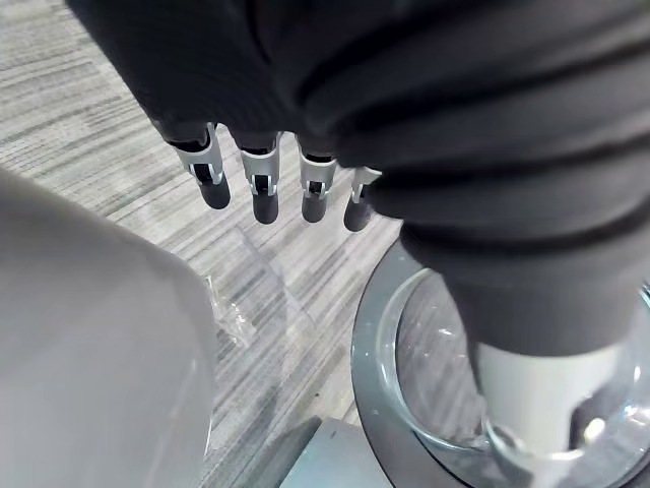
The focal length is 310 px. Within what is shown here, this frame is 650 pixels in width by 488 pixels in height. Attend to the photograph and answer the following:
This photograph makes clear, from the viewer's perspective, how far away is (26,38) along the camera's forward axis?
0.54m

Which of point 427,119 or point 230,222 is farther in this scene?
point 230,222

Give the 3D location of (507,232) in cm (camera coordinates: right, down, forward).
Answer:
(3.2, -0.4, 5.7)

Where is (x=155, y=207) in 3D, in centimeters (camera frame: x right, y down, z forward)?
(-34.8, -9.0, 60.7)

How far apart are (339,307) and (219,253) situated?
0.33 meters

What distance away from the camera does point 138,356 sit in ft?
0.39

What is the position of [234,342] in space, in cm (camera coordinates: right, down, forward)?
(-20.6, 18.4, 64.0)

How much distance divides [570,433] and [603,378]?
0.04 metres

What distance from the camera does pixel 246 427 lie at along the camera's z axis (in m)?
0.63

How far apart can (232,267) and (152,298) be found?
550 millimetres

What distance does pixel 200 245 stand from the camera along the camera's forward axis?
25.18 inches

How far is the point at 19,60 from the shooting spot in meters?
0.53

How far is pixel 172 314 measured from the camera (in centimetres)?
14.1

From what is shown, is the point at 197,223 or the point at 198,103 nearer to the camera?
the point at 198,103

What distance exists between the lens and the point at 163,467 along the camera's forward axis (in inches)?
4.75

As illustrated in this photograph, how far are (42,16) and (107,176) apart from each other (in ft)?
1.06

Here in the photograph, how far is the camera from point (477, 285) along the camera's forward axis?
0.07 meters

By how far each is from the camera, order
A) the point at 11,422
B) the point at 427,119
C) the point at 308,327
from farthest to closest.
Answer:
the point at 308,327, the point at 11,422, the point at 427,119

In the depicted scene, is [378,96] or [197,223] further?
[197,223]

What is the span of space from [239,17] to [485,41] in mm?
48

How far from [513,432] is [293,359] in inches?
25.53

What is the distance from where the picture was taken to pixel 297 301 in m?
0.74

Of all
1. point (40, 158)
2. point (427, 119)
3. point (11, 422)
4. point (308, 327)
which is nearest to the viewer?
point (427, 119)
